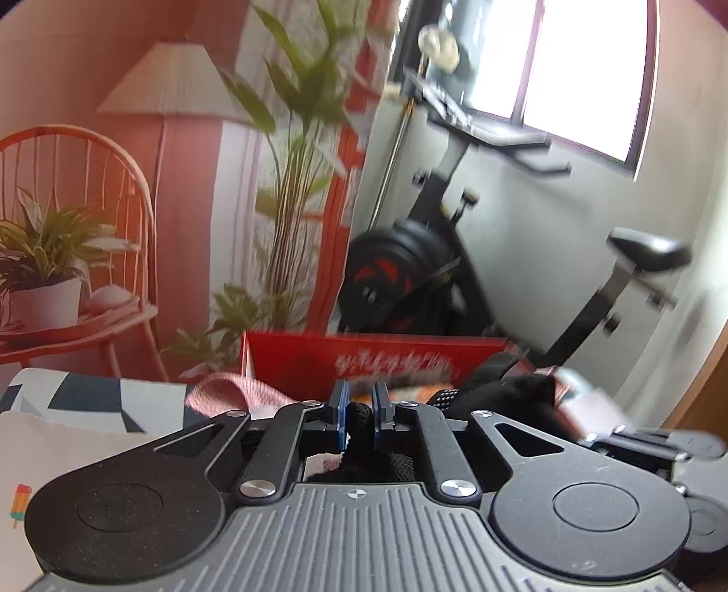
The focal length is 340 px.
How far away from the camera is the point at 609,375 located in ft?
3.044

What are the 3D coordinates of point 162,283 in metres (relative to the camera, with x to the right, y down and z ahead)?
(-0.374, -0.047, 0.568)

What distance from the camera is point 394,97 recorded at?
1.159 meters

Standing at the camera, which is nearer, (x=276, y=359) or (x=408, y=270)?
(x=276, y=359)

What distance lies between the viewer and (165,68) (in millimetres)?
365

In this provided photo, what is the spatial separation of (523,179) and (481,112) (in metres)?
0.378

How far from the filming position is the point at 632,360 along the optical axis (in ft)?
2.848

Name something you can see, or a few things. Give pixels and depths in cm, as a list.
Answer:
- pink strap (227,394): 21.7 cm
- red box (377,364): 36.0 cm

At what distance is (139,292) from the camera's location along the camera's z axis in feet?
1.757

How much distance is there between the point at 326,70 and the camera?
0.575 metres

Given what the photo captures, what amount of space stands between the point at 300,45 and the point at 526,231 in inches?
36.34

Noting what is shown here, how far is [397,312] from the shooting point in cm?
112.9

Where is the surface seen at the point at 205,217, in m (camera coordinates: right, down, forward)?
(-0.285, -0.169, 0.570)

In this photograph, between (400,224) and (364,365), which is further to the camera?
(400,224)

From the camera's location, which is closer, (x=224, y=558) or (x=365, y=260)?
(x=224, y=558)

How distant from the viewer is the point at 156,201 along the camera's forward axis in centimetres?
48.4

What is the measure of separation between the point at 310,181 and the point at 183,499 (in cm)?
72.5

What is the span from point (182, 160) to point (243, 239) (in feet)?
0.710
